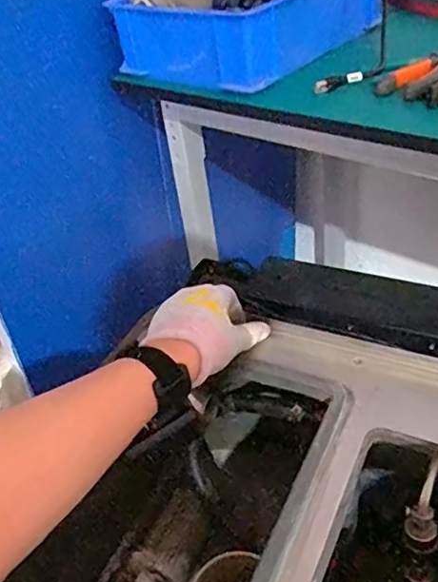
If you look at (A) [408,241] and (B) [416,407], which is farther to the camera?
(A) [408,241]

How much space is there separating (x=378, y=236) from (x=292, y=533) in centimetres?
116.7

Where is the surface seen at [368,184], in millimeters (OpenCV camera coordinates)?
(362, -258, 1375)

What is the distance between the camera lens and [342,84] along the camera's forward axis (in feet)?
2.175

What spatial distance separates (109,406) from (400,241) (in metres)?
1.215

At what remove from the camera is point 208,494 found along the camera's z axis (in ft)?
1.962

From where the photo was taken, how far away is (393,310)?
0.584 m

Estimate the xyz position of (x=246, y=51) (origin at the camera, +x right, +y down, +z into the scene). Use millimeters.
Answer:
(32, -281, 668)

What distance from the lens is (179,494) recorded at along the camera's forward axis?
603 mm

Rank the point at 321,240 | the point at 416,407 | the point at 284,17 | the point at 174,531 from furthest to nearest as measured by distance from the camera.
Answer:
the point at 321,240
the point at 284,17
the point at 174,531
the point at 416,407

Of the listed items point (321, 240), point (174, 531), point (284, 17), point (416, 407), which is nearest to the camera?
point (416, 407)

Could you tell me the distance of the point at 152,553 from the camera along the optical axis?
0.570 meters

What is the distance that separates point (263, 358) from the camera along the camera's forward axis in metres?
0.521

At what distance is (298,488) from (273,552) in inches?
2.01

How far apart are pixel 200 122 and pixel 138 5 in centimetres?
19.7

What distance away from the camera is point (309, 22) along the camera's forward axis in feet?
2.385

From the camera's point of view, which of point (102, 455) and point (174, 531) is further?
point (174, 531)

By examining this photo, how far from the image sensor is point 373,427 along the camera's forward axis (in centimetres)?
46.3

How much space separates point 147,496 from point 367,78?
52.6 centimetres

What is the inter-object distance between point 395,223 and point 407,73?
828mm

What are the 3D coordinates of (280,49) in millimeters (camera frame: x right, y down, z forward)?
(75, -296, 698)

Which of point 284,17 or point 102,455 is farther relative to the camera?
point 284,17

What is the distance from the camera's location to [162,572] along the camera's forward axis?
0.563m
